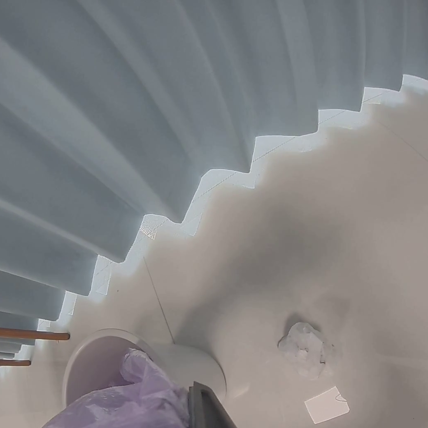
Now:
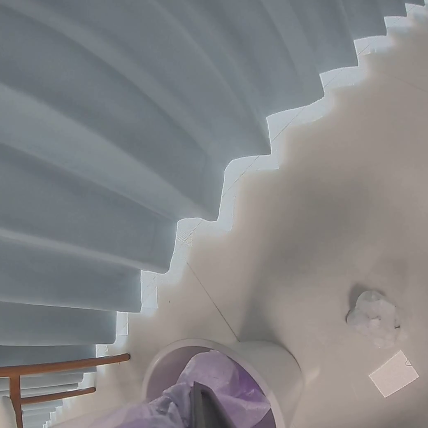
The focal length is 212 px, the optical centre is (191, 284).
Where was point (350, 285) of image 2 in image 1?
[289, 313]
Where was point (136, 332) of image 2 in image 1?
[80, 314]
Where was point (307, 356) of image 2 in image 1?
[235, 371]
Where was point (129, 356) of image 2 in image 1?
[69, 336]
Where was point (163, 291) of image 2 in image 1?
[115, 279]
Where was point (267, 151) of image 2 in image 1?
[246, 169]
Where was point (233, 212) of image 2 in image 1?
[199, 219]
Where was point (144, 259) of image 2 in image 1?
[102, 245]
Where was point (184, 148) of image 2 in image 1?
[166, 146]
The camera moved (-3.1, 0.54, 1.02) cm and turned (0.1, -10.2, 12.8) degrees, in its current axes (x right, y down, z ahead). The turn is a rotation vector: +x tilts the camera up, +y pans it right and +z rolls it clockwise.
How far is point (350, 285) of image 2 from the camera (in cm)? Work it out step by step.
In image 1: (289, 313)
Lens distortion: too large to triangulate
Estimated depth ≈ 34.5 cm
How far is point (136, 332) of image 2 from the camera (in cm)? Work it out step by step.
In image 1: (80, 314)
Lens distortion: too large to triangulate
Estimated depth ≈ 71.9 cm
